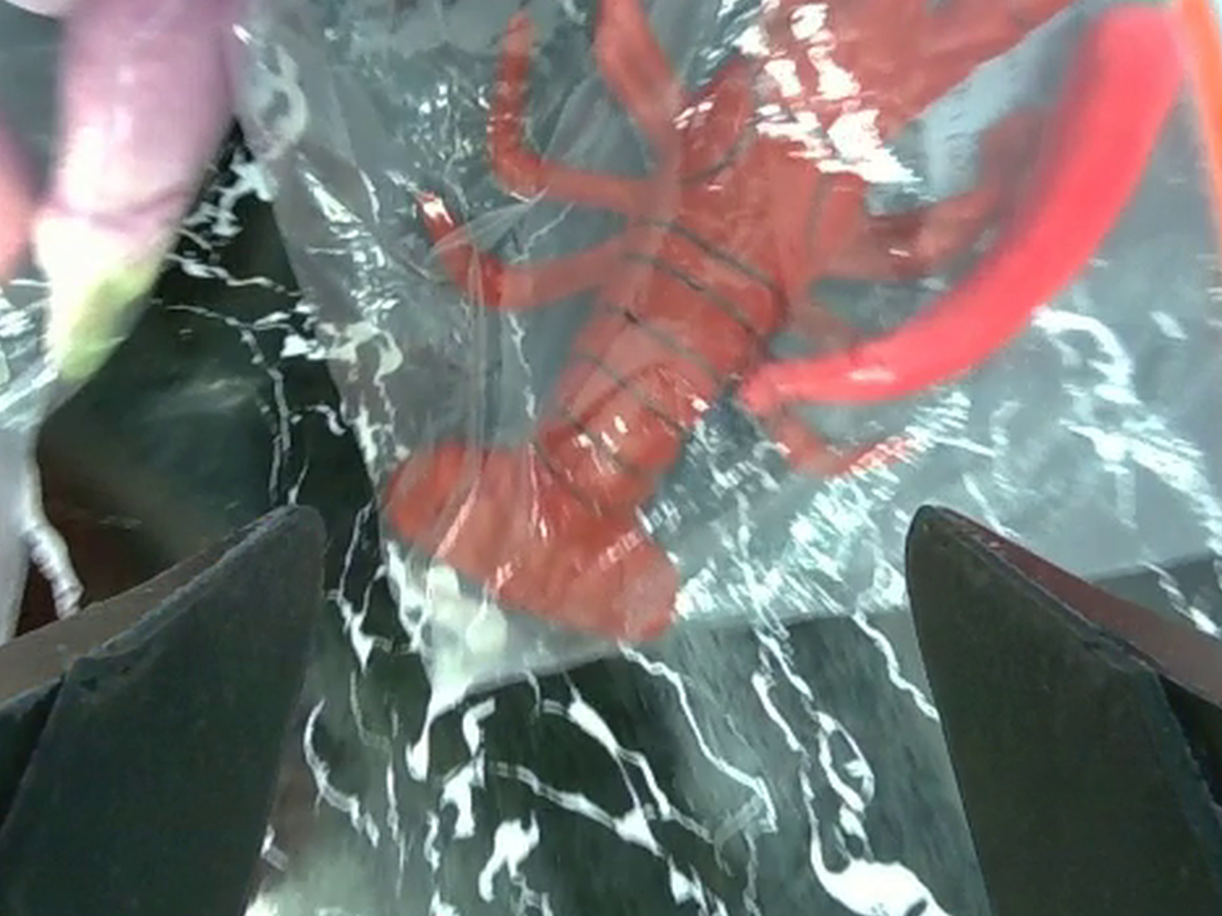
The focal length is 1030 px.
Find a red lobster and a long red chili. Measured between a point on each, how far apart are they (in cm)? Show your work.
Red lobster: pixel (744, 218), depth ~ 28.4 cm
Long red chili: pixel (1121, 90), depth ~ 28.0 cm
Difference across the image ~ 10.9 cm
Depth difference = 28.4 - 28.0 = 0.4 cm
Total distance = sqrt(difference across the image**2 + depth difference**2) = sqrt(10.9**2 + 0.4**2) = 10.9 cm
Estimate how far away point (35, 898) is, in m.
0.078
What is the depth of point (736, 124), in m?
0.284
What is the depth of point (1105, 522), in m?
0.295
